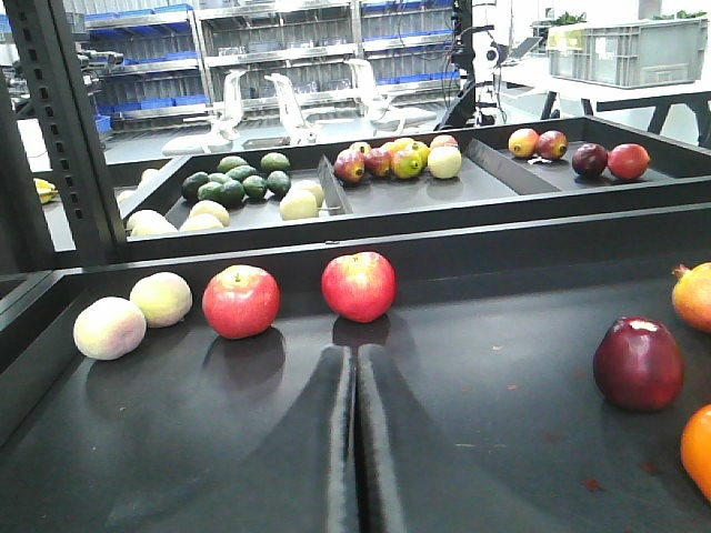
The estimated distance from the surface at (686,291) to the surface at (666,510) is 11.4 inches.
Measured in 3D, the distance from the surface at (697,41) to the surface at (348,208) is 65.0 inches.
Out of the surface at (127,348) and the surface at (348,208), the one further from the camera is the surface at (348,208).
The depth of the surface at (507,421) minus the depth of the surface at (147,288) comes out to -9.1 inches.
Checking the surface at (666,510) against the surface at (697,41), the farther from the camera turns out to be the surface at (697,41).
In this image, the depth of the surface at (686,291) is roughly 24.5 inches.
